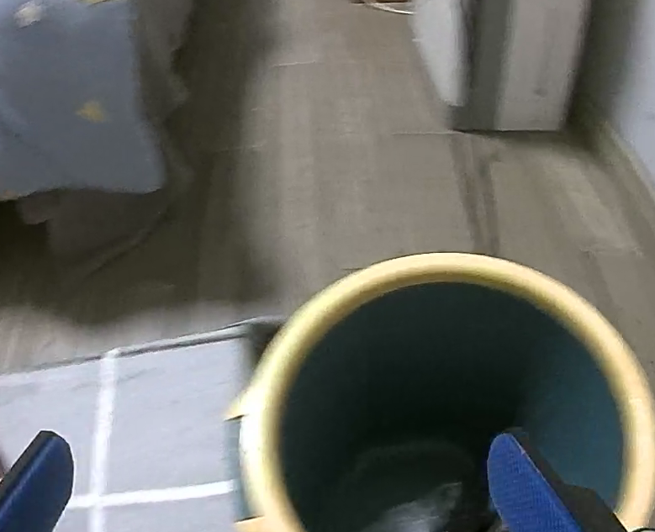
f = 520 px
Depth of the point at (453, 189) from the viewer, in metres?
Around 0.809 m.
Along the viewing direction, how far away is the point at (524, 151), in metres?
Maybe 0.869 m.
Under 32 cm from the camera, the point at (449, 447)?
no
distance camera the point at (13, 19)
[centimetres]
Maybe 44.5 cm.
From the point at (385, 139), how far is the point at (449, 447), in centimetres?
My estimate is 57.6 cm.
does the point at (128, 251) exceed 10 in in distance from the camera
yes
